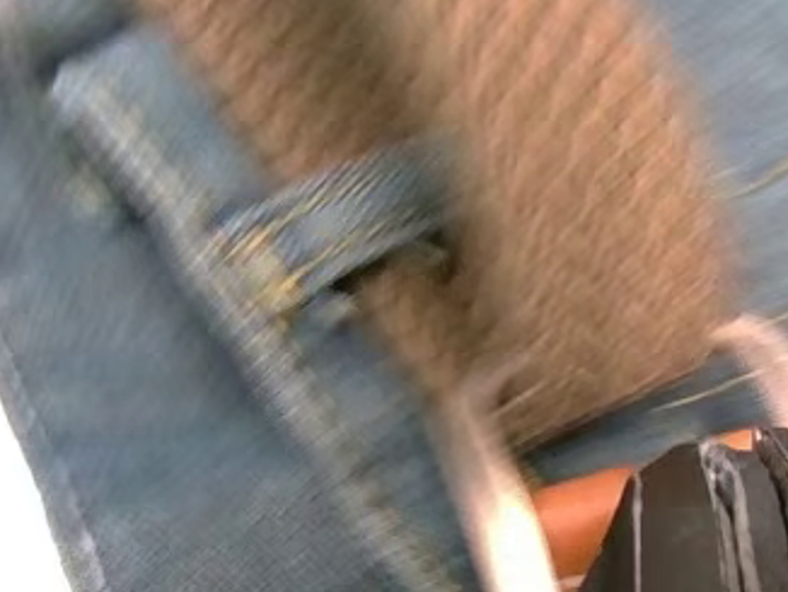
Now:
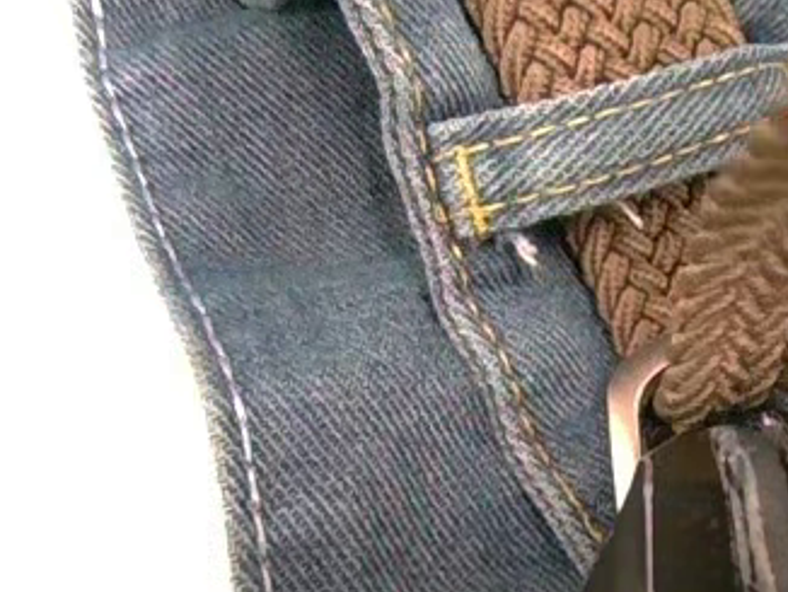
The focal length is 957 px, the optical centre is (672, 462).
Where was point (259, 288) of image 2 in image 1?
[117, 453]
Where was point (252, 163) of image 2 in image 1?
[114, 351]
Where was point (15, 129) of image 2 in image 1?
out of view
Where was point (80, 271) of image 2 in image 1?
out of view
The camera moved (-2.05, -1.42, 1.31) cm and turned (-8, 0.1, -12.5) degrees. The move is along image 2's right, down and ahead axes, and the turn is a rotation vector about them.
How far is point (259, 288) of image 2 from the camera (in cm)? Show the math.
Match in image 1: (117, 453)
Lens distortion: small
With the camera's turn undone = (117, 453) rotated by (8, -0.1, 12.5) degrees = (134, 196)
Disparity in x = 134 - 259 = -125 px
Pixels from centre = 134 - 672 = -538 px
Depth = (focal length * move right - pixels from centre * move ahead) / disparity = (957 * (-2.05) - (-538) * 1.31) / (-125) = (-1961.85 - (-704.78)) / (-125) = -1257.07 / (-125) = 10.1 cm
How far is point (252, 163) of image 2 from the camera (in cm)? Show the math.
Match in image 1: (114, 351)
Lens distortion: small
With the camera's turn undone = (114, 351) rotated by (8, -0.1, 12.5) degrees = (145, 89)
Disparity in x = 145 - 252 = -107 px
Pixels from centre = 145 - 672 = -527 px
Depth = (focal length * move right - pixels from centre * move ahead) / disparity = (957 * (-2.05) - (-527) * 1.31) / (-107) = (-1961.85 - (-690.37)) / (-107) = -1271.48 / (-107) = 11.9 cm
